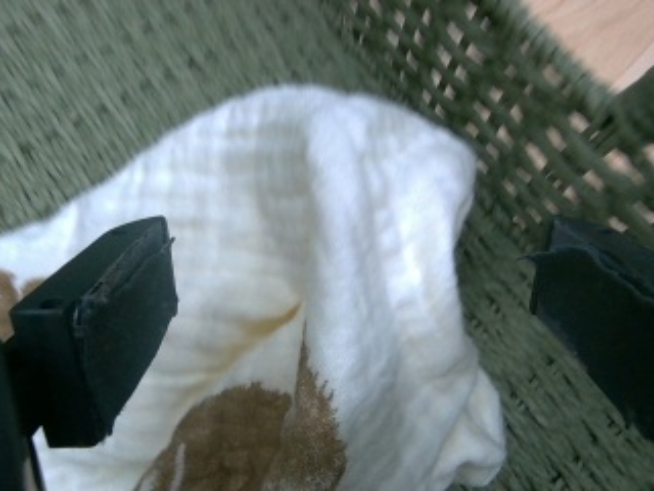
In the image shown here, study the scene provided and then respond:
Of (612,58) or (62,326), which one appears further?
(612,58)

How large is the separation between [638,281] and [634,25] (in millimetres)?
195

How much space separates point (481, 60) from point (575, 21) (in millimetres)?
111

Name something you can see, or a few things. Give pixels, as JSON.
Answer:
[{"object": "cloth", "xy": [297, 269]}]

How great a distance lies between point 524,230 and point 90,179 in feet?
0.522

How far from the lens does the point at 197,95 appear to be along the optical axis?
0.175 meters

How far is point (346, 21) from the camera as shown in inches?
7.17

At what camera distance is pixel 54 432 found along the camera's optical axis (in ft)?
0.212

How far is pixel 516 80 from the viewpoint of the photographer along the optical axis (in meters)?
0.124

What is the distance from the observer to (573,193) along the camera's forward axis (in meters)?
0.129

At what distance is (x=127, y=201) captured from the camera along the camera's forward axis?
15.4 centimetres

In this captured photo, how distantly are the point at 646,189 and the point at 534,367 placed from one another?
71mm

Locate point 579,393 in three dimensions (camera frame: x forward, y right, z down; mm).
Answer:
(151, 86, 51)

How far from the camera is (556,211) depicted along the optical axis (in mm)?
139

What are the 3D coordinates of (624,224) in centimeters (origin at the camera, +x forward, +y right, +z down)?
(12.0, 8.0, -0.6)

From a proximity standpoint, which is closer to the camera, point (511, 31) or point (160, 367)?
point (511, 31)

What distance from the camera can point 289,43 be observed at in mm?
185

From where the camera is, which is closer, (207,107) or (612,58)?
(207,107)
